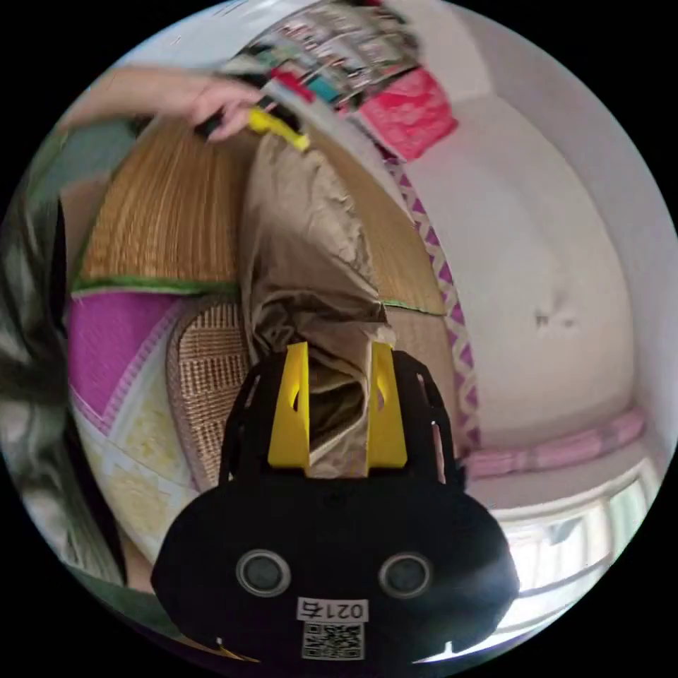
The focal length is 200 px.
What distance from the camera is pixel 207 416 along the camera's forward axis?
0.797 ft

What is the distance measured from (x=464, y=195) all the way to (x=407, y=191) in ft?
2.588

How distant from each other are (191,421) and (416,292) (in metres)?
1.387

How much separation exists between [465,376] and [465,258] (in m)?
1.409

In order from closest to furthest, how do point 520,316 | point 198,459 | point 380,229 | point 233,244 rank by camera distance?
point 198,459 < point 233,244 < point 380,229 < point 520,316

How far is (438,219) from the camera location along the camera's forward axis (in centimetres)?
208.8

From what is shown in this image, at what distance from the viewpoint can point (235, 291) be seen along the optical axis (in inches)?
12.45

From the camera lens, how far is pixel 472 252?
6.345 feet

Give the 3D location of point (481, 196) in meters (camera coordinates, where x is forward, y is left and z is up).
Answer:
(1.693, -1.751, 1.858)

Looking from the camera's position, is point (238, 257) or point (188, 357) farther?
point (238, 257)

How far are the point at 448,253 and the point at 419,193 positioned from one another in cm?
98.3

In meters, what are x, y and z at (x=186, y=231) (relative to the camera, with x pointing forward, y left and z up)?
(0.250, 0.271, 0.199)

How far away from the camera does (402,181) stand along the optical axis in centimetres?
221.5

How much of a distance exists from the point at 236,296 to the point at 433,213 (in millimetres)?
2783

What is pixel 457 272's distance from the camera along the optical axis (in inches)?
81.79

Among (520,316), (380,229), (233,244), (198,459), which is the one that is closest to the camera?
(198,459)

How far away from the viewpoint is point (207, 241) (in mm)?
284

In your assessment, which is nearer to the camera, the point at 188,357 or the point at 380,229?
the point at 188,357

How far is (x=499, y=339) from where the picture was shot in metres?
1.868

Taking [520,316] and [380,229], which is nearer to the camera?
[380,229]

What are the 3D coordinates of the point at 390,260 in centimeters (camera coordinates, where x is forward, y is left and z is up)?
(103.9, -27.1, 47.5)

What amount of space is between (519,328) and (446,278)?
3.468ft

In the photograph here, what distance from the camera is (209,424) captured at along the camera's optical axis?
241 mm
